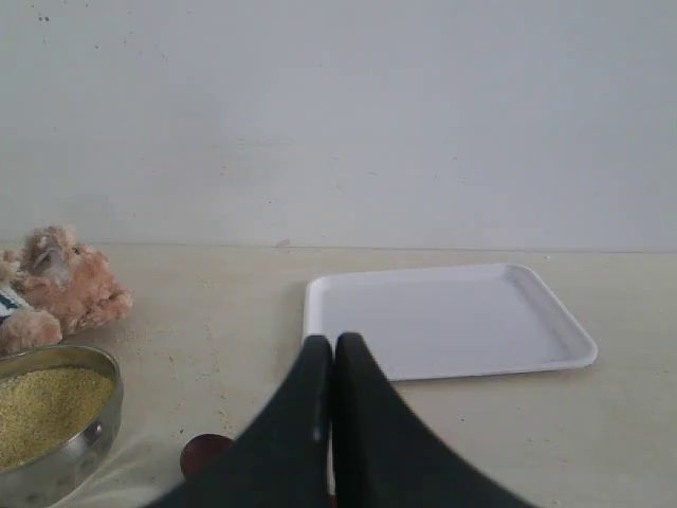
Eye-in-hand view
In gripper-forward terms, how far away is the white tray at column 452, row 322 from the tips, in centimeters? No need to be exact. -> ~37 cm.
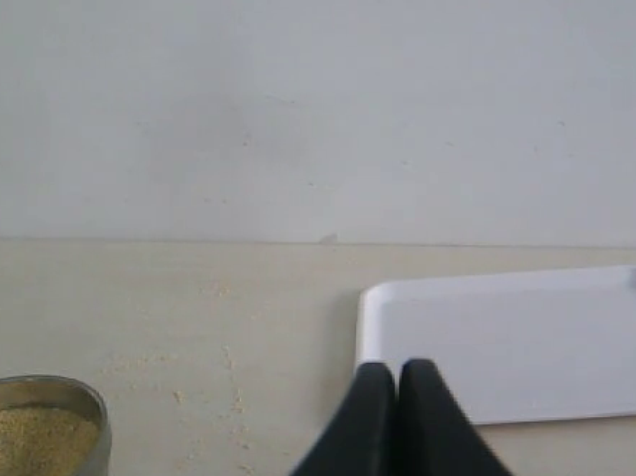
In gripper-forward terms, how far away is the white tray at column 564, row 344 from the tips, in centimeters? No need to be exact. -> ~37 cm.
